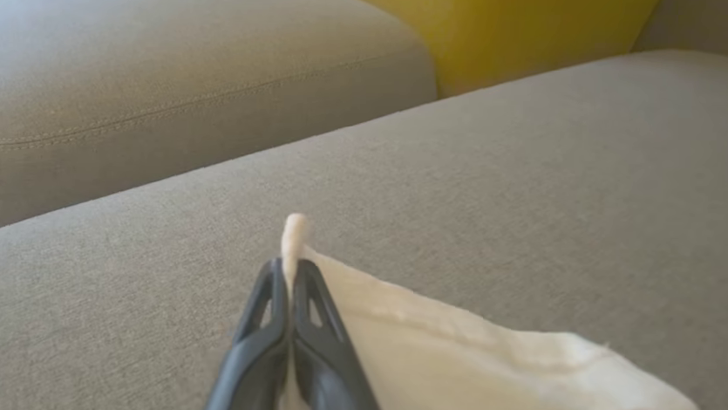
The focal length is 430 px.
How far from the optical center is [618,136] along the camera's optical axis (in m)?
0.32

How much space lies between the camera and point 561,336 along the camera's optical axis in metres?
0.16

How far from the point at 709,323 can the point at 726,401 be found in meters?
0.04

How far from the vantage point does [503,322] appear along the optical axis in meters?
0.18

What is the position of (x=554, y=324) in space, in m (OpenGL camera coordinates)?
(0.074, -0.047, -0.184)

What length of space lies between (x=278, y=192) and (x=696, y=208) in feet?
0.75

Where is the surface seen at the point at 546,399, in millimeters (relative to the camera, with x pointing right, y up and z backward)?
(52, -57, -134)

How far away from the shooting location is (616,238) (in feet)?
0.76

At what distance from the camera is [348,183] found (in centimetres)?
24.4

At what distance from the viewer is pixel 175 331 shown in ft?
0.51

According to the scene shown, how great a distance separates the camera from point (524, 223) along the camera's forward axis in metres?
0.23

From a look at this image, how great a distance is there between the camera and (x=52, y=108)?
34.4 cm

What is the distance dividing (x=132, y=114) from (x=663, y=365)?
409 mm

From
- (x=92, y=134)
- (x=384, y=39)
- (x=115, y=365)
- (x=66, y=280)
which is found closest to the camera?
(x=115, y=365)

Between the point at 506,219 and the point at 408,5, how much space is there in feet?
1.64

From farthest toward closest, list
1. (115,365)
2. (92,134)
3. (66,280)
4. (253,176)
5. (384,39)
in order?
(384,39)
(92,134)
(253,176)
(66,280)
(115,365)

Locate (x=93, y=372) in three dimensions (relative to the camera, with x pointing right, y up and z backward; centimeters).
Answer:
(-9.7, -6.1, -13.9)

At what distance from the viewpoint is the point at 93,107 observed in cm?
35.9

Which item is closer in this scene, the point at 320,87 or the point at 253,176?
the point at 253,176

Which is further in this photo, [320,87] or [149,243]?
[320,87]

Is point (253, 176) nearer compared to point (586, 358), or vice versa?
point (586, 358)

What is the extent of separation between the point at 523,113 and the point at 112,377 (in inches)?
12.27

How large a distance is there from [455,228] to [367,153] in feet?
0.26
